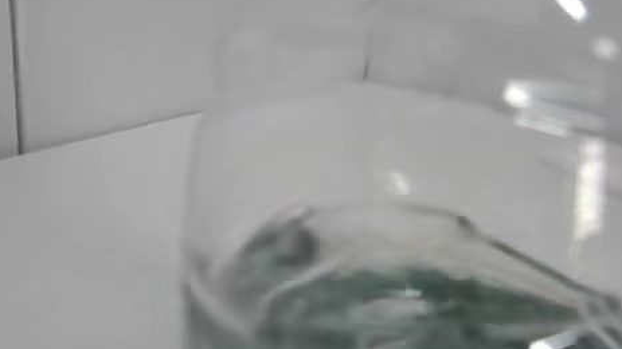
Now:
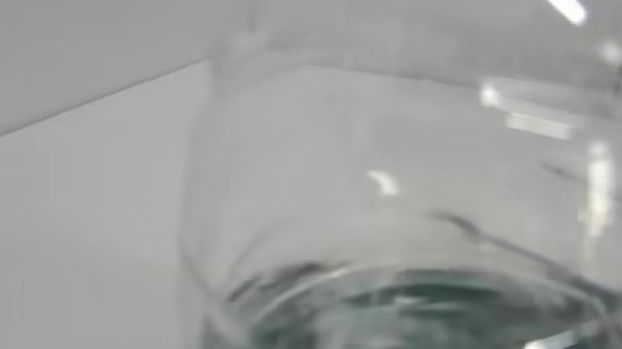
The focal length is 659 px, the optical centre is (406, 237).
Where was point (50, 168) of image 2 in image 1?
[149, 150]
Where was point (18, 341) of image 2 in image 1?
[97, 337]
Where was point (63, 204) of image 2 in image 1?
[161, 190]
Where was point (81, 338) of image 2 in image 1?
[171, 346]
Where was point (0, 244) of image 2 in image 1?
[88, 223]
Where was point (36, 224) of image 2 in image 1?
[130, 207]
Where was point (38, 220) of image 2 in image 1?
[132, 203]
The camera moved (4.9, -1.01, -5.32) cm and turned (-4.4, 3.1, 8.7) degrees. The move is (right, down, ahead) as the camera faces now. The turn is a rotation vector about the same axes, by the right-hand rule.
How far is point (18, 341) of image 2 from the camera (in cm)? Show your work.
Match in image 1: (97, 337)
Lens distortion: small
With the camera's turn undone = (97, 337) rotated by (4.4, -3.1, -8.7) degrees = (72, 337)
Disparity in x = 72 - 18 = 54 px
Pixels from centre = 72 - 406 = -334 px
Depth = (focal length · move right - pixels from centre · move ahead) / disparity = (659 · 4.9 - (-334) · (-5.32)) / 54 = (3229.1 - 1776.88) / 54 = 1452.22 / 54 = 26.9 cm
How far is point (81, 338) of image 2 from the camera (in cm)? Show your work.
Match in image 1: (171, 346)
Lens distortion: small
With the camera's turn undone = (171, 346) rotated by (4.4, -3.1, -8.7) degrees = (149, 334)
Disparity in x = 149 - 81 = 68 px
Pixels from centre = 149 - 406 = -257 px
Depth = (focal length · move right - pixels from centre · move ahead) / disparity = (659 · 4.9 - (-257) · (-5.32)) / 68 = (3229.1 - 1367.24) / 68 = 1861.86 / 68 = 27.4 cm
